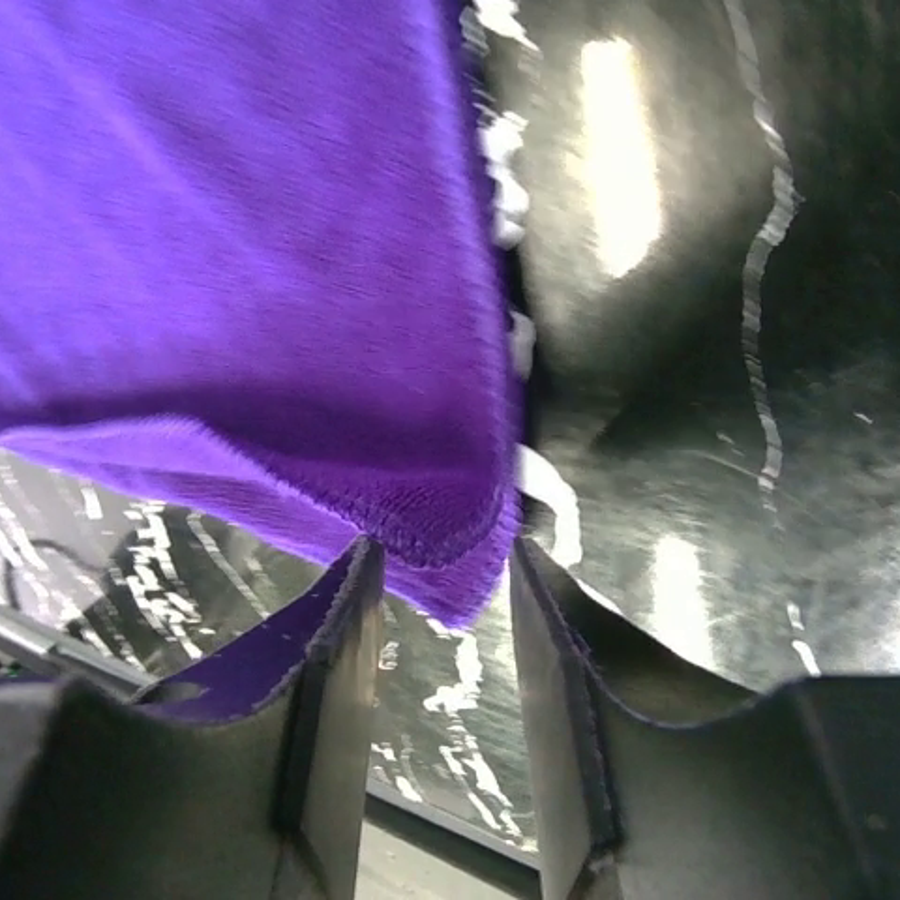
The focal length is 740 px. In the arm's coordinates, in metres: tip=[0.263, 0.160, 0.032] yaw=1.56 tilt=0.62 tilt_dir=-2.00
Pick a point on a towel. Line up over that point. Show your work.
Towel: pixel (184, 225)
Spot straight below the gripper: (491, 504)
Gap right in the image ~ -0.081 m
Gap up in the image ~ 0.048 m
Image right, in the arm's axes = (cos(yaw), sin(yaw)) = (cos(1.56), sin(1.56)) = (0.011, 1.000)
Image up, in the arm's axes = (-sin(yaw), cos(yaw)) = (-1.000, 0.011)
Move = gap right * image right + gap up * image up = -0.081 * (0.011, 1.000) + 0.048 * (-1.000, 0.011) = (-0.049, -0.080) m
New position = tip + move = (0.263, 0.160) + (-0.049, -0.080) = (0.214, 0.080) m
Distance to move = sqrt((-0.049)**2 + (-0.080)**2) = 0.094 m
Lined up already (within 0.02 m)? 0.094 >= 0.02, so no
